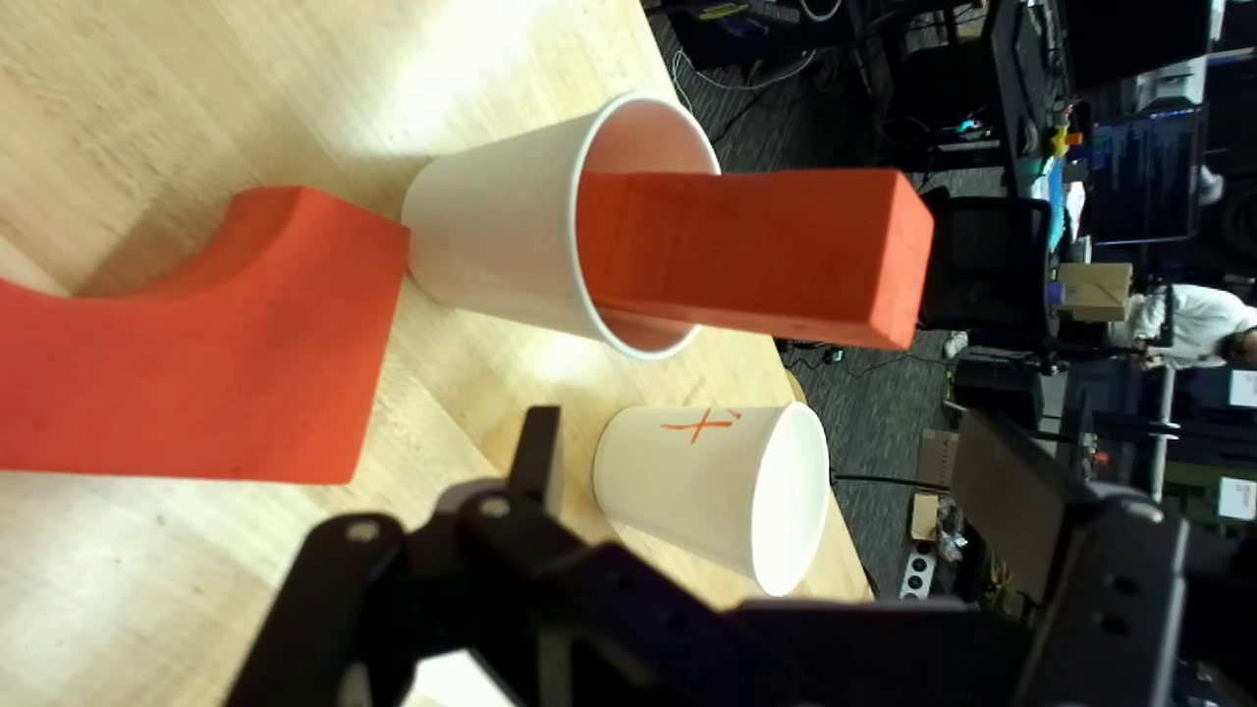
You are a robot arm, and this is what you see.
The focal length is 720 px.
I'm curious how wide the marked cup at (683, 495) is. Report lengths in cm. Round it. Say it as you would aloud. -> Seven centimetres
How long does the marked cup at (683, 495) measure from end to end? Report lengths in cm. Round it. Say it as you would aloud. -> Eleven centimetres
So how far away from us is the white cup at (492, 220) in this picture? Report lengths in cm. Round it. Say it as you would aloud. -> Twenty-one centimetres
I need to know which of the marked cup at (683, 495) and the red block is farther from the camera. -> The marked cup
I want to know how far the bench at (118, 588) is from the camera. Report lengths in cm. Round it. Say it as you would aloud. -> Nineteen centimetres
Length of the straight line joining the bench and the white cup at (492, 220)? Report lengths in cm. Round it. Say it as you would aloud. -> Fourteen centimetres
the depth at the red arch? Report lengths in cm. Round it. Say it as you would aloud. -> Seventeen centimetres
